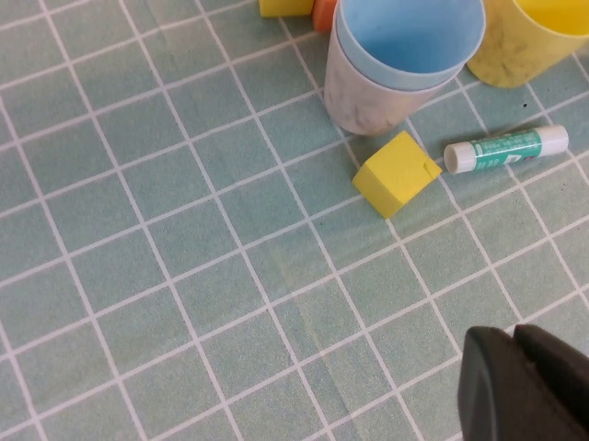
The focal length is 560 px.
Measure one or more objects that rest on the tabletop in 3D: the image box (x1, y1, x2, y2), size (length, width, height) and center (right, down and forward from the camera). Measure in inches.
1. yellow cube: [352, 131, 442, 218]; [1.5, 1.4, 1.5]; [2.4, -1.0, 13.9] in

